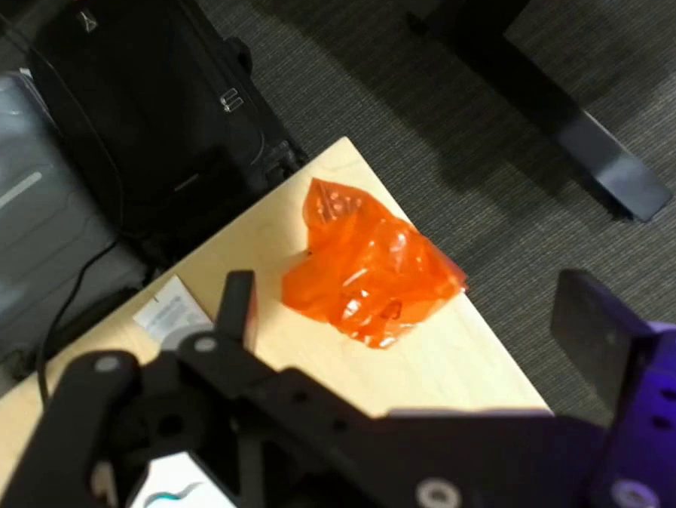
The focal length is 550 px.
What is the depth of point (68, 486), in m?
0.079
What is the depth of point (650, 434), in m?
0.083
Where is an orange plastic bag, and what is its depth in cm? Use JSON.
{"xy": [373, 266], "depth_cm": 41.6}
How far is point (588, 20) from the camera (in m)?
1.139
